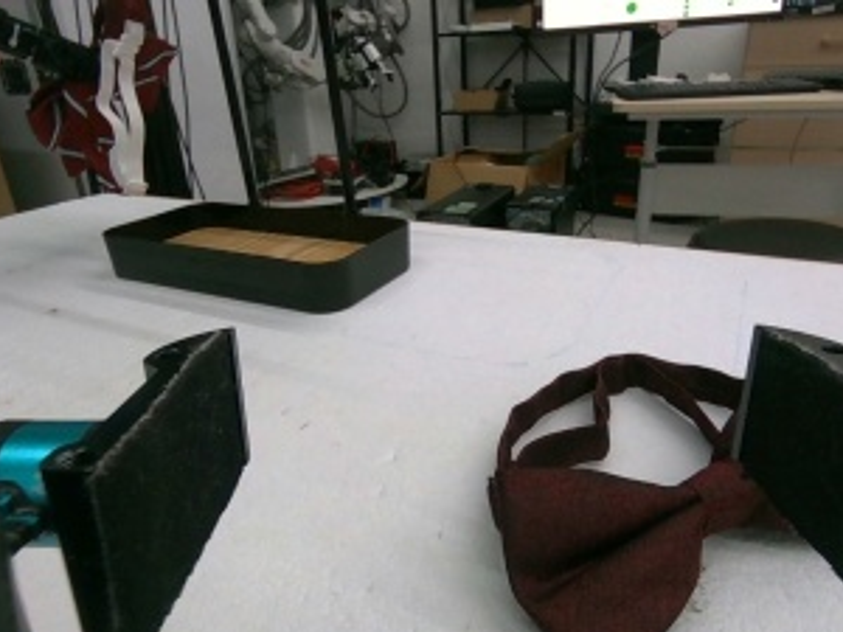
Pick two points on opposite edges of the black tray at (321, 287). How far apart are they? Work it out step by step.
True span ≈ 20.3 cm
Edge pixels: (107, 249), (407, 263)
Span in the image = √((407 - 107)² + (263 - 249)²) = 300 px
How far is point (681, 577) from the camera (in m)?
0.152
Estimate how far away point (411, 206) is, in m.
3.135
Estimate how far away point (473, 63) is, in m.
3.221
